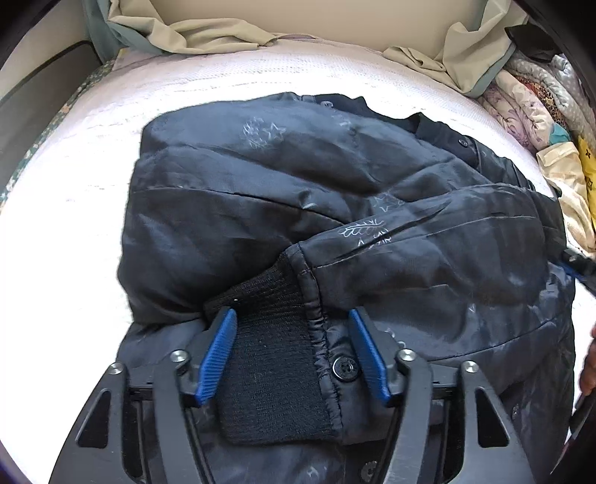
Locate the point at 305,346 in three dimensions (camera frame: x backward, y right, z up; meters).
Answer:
(-0.099, 0.006, -0.043)

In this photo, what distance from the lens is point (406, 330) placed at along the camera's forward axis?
9.9 centimetres

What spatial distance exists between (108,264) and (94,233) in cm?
5.0

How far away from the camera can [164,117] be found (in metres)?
0.15

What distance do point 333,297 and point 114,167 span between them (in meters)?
0.29

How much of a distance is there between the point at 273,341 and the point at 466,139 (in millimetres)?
346

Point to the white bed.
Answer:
(75, 178)

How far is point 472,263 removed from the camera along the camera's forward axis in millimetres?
103

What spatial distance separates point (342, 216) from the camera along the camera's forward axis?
0.406 ft

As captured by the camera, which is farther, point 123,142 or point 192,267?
point 123,142

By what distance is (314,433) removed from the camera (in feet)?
0.26

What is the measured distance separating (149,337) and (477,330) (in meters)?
0.19

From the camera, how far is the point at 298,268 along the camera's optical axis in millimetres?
103

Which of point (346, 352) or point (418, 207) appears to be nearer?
point (346, 352)

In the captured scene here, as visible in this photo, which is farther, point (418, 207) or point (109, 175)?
point (109, 175)

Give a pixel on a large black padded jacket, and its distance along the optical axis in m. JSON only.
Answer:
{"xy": [298, 208], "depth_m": 0.115}

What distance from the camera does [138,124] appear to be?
0.822ft

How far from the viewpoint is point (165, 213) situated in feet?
0.37

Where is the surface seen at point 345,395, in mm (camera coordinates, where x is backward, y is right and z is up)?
(-87, 24, -64)
